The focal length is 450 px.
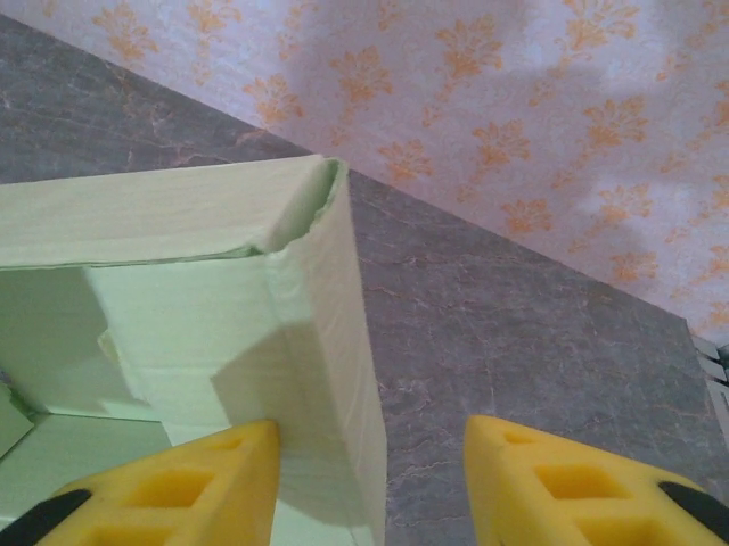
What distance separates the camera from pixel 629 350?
1.547 ft

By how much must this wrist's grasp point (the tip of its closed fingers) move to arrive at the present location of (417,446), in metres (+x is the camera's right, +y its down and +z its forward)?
(0.035, 0.094, 0.231)

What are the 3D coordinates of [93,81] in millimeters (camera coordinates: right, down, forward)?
(-254, -174, 407)

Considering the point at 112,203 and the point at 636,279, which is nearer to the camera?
the point at 112,203

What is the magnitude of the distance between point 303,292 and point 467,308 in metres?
0.362

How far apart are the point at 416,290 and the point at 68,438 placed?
294 mm

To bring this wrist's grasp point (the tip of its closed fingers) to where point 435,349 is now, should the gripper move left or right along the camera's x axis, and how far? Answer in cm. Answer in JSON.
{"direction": "right", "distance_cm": 5.6}

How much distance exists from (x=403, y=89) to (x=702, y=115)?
0.248 m

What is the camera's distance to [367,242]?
1.372ft

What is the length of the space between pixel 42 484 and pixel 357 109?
1.198 ft

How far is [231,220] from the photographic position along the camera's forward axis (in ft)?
0.256

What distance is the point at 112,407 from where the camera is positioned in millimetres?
160

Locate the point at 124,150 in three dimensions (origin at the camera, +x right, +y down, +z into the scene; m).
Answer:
(-0.208, -0.101, 0.376)

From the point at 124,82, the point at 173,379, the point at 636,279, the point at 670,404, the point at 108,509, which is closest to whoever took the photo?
the point at 108,509

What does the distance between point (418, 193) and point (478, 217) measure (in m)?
0.072

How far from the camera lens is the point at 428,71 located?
38.0cm

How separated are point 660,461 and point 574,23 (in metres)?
0.383

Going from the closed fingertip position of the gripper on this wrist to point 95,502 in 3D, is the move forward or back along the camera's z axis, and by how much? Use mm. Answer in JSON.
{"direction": "back", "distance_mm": 32}

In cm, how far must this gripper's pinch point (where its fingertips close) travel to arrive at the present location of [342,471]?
1.1

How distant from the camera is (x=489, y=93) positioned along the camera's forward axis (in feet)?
1.264

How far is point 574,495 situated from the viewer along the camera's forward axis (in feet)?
0.238

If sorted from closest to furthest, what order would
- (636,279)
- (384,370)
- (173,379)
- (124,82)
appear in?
1. (173,379)
2. (384,370)
3. (124,82)
4. (636,279)

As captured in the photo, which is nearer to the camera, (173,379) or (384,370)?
(173,379)

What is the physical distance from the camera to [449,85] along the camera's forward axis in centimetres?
38.7

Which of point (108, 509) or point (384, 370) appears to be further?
point (384, 370)

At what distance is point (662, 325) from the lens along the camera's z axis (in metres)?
0.519

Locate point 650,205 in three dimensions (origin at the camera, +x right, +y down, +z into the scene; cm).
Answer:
(27.9, -6.3, 43.7)
